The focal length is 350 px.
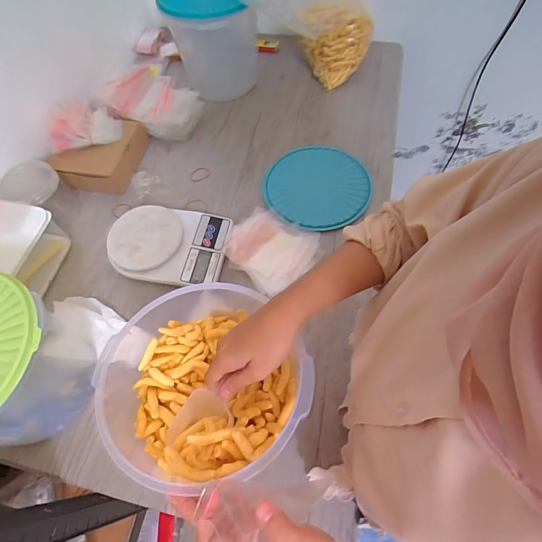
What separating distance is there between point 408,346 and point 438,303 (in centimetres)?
4.6

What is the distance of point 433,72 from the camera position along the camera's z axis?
101.5 cm

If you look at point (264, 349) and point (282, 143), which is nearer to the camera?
point (264, 349)

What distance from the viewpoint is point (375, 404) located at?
1.044 feet

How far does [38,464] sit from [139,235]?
37.8cm

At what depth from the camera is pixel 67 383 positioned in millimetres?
544

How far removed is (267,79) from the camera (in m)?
0.86

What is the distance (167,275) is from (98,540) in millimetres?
546

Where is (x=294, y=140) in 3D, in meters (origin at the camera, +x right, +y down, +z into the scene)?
(0.059, -0.327, 0.878)

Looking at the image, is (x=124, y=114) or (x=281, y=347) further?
(x=124, y=114)

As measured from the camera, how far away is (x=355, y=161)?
2.349 ft

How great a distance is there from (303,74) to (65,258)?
0.68m

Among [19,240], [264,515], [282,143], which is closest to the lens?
[264,515]

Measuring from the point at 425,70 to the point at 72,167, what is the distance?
3.191 ft

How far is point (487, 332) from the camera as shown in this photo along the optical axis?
0.815 feet

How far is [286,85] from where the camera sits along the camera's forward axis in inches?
33.65

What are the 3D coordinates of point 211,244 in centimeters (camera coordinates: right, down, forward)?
(-10.8, -4.8, 64.3)

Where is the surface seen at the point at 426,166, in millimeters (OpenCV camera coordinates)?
(576, -388, 1298)

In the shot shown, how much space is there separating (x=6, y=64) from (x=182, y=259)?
0.58 meters

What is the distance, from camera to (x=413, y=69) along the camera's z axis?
99.5cm

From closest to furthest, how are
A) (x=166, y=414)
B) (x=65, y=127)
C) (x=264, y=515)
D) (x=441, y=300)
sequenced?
1. (x=264, y=515)
2. (x=441, y=300)
3. (x=166, y=414)
4. (x=65, y=127)

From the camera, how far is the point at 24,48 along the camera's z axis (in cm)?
70.5

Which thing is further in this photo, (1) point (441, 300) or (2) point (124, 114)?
(2) point (124, 114)
